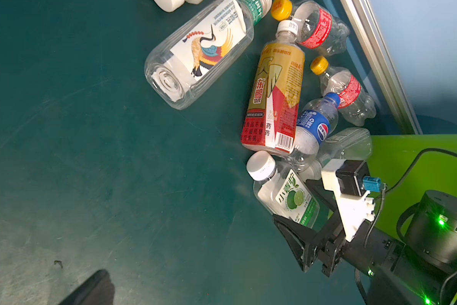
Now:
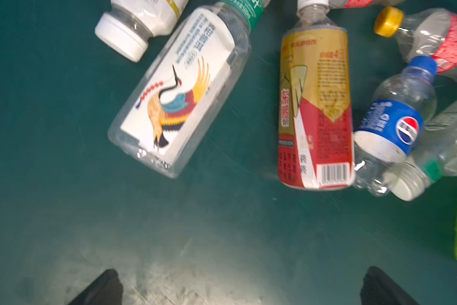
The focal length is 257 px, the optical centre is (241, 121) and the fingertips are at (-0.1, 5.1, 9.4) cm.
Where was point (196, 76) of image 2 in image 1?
[224, 39]
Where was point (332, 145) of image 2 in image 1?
[287, 122]
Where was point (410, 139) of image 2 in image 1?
[323, 138]
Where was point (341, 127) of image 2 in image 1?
[293, 113]
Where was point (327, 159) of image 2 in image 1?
[282, 130]
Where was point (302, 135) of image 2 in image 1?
[270, 110]
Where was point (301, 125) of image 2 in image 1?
[271, 103]
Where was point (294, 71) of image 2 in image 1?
[273, 67]
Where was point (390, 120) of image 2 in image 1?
[314, 123]
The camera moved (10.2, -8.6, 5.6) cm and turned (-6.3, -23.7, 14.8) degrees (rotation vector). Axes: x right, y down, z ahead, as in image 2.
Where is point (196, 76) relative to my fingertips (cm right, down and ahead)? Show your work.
In image 1: (224, 39)
Lens distortion: small
Corrected for the turn = (224, 39) rotated by (6.3, 23.7, -14.8) degrees = (307, -5)
Shift in x = 307 - 196 = 111 px
Pixels from centre = 307 - 241 = 66 px
Depth = (focal length * move right - pixels from centre * move ahead) / shift = (257 * 10.2 - 66 * 5.6) / 111 = (2621.4 - 369.6) / 111 = 2251.8 / 111 = 20.3 cm
Right of the camera ≈ -3.6 cm
Down from the camera ≈ -3.3 cm
From the fingertips = (right, down, depth) - fingertips = (-3.6, -3.3, 20.3) - (-0.1, 5.1, 9.4) = (-3.5, -8.4, 10.9) cm
Would closing now pinch that exact spot? no
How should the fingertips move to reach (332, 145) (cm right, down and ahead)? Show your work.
In image 1: (287, 122)
Lens distortion: small
Corrected for the turn = (287, 122) rotated by (6.3, 23.7, -14.8) degrees = (407, 61)
Shift in y = 61 - 145 = -84 px
Pixels from centre = 61 - 121 = -60 px
Depth = (focal length * move down - pixels from centre * move ahead) / shift = (257 * (-8.6) - (-60) * 5.6) / (-84) = (-2210.2 - (-336)) / (-84) = -1874.2 / (-84) = 22.3 cm
Right of the camera ≈ 7.9 cm
Down from the camera ≈ 1.9 cm
From the fingertips = (right, down, depth) - fingertips = (7.9, 1.9, 22.3) - (-0.1, 5.1, 9.4) = (8.0, -3.2, 12.9) cm
Would closing now pinch that exact spot? no
